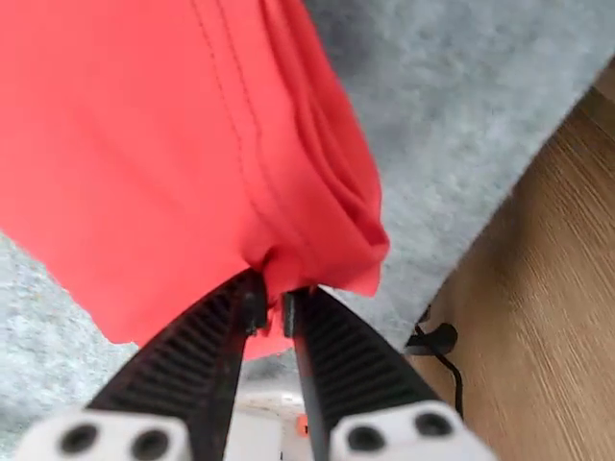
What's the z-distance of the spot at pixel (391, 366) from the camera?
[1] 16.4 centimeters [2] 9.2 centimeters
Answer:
2
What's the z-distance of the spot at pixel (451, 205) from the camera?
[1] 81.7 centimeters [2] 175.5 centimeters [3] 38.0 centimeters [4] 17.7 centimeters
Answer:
4
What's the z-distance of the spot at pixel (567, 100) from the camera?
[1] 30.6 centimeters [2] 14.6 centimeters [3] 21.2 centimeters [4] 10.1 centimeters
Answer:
2
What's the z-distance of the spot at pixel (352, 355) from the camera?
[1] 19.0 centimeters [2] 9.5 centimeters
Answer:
2
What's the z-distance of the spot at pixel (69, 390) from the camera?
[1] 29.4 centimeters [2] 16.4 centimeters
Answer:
1
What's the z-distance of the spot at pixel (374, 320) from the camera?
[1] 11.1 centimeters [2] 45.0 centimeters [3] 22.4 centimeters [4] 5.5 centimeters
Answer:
3
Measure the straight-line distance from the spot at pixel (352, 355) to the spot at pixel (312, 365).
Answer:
0.9 centimeters
